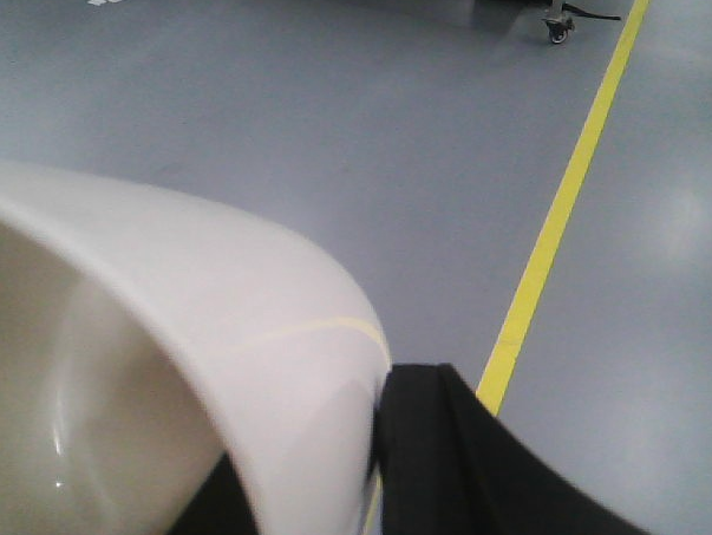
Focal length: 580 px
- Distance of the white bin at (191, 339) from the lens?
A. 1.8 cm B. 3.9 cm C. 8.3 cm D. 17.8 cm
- C
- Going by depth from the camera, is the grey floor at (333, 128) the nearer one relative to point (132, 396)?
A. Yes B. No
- B
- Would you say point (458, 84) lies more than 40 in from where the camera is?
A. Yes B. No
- A
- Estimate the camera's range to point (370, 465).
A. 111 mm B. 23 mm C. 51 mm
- A
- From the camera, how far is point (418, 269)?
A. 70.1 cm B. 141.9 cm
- B
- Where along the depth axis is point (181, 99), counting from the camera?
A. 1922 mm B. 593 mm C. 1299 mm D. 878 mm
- A
